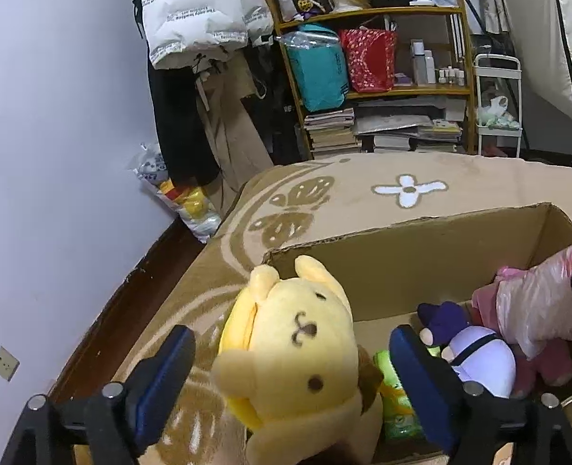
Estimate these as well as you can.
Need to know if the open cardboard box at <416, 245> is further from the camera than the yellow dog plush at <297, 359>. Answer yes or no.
Yes.

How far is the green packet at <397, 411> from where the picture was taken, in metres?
0.156m.

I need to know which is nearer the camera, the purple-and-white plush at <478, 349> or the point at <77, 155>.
The purple-and-white plush at <478, 349>.

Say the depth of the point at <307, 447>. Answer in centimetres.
8.7cm.

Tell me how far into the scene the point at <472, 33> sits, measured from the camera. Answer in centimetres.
84.6cm.

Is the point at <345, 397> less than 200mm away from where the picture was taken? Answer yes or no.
Yes.

